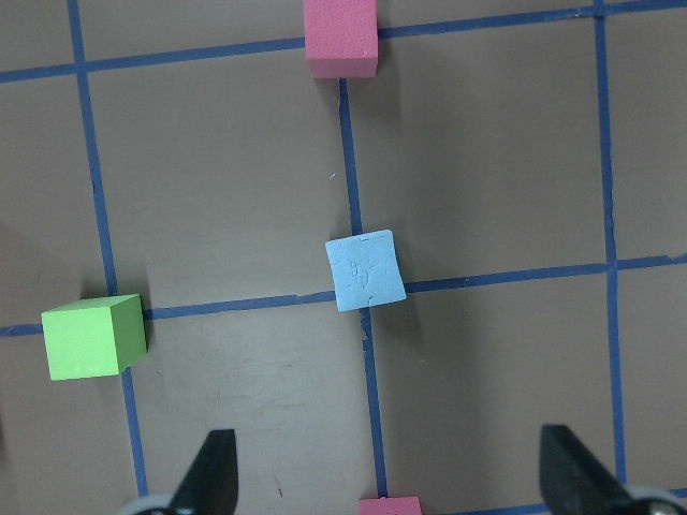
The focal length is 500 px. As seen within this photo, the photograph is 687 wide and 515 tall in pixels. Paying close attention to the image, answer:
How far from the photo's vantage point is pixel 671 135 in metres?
0.466

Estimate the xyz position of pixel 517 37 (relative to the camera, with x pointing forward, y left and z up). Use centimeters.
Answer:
(45.8, -15.7, 20.3)

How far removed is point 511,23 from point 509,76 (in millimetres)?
48

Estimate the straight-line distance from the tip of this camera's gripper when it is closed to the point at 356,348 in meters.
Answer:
0.328

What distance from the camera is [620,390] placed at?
48.9cm

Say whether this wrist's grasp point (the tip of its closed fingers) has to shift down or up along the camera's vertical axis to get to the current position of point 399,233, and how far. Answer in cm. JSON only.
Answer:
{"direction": "up", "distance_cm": 8.1}

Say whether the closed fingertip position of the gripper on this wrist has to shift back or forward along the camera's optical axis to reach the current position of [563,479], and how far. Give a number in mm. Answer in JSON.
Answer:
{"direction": "back", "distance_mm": 31}

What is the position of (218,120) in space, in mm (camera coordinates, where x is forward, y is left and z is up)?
(467, 122, 128)

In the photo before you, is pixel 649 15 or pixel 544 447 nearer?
pixel 544 447

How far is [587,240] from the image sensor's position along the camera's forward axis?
0.476m

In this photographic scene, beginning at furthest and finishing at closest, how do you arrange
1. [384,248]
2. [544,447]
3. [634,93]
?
[634,93] → [384,248] → [544,447]

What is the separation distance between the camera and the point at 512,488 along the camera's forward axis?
1.638 feet

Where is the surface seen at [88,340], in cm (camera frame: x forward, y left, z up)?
(42.6, 22.3, -7.2)

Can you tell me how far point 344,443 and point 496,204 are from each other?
279mm

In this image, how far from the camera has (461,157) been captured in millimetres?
469

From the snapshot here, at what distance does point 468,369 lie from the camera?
488 millimetres

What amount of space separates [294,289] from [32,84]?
1.025 feet

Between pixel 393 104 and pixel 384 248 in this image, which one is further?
pixel 393 104

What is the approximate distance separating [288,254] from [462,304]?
17.5 cm

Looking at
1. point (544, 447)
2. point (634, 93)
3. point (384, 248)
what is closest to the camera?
point (544, 447)

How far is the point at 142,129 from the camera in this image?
1.536 ft

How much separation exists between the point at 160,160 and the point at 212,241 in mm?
91

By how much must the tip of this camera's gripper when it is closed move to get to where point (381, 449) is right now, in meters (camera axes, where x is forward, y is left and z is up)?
(0.336, -0.022, -0.134)

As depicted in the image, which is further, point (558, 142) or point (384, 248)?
point (558, 142)

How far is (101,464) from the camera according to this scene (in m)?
0.499

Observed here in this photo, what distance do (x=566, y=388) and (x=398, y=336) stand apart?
0.174 meters

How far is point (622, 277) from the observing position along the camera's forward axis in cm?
47.9
